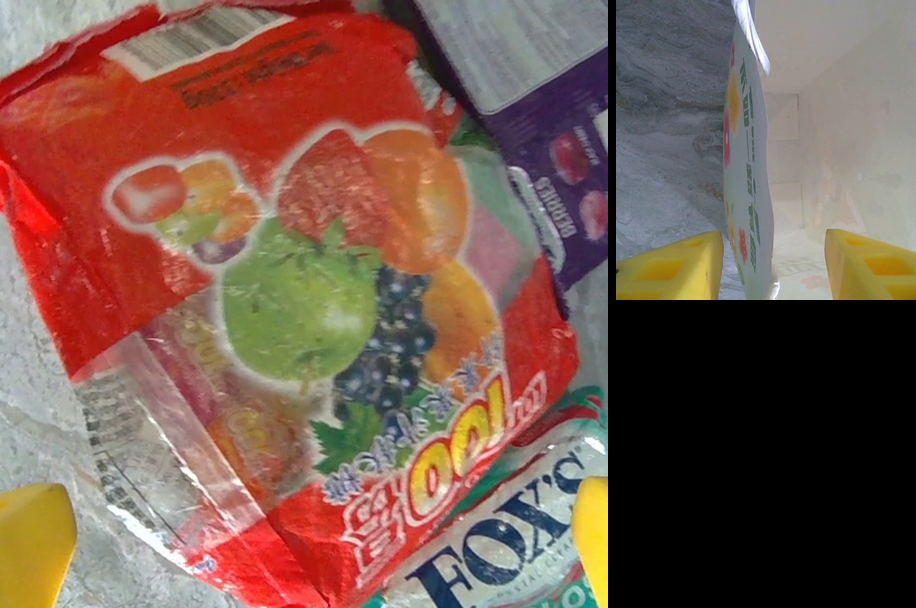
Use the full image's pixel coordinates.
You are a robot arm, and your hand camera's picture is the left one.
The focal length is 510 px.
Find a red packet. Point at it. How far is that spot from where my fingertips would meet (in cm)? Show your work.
Where the fingertips would meet: at (325, 505), depth ≈ 9.3 cm
Red packet: at (293, 300), depth ≈ 10.7 cm
Ahead = object depth - fingertip depth = 10.7 - 9.3 = 1.4 cm
Right of the fingertips ≈ -0.7 cm
Down from the fingertips ≈ -3.8 cm
Straight-line distance = sqrt(ahead^2 + right^2 + down^2) = sqrt(1.4^2 + (-0.7)^2 + (-3.8)^2) = 4.1 cm
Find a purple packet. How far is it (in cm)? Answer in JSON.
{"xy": [578, 118], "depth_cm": 18.0}
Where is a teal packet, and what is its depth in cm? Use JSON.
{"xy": [513, 534], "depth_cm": 16.8}
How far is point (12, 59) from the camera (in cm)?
16.1
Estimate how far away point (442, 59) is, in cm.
17.9
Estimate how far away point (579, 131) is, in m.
0.181
